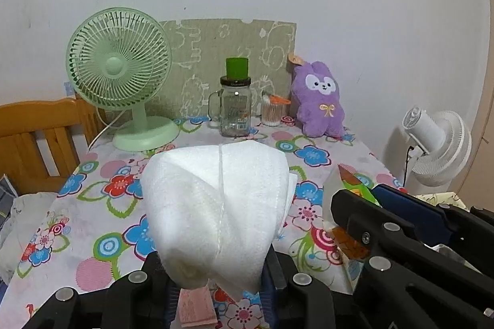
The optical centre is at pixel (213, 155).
1. Output the position of the purple plush bunny relative to the camera: x, y, z in cm, axes x right, y down, z forward.
[26.2, -17.6, 57.1]
2. Identify the cotton swab cup and give its position relative to the camera as x, y, z in cm, using the axes x right, y down, z forward.
[14.5, -14.8, 62.8]
3. camera frame is x right, y down, z forward. where is the green desk fan, in cm?
[-18.0, -17.2, 41.3]
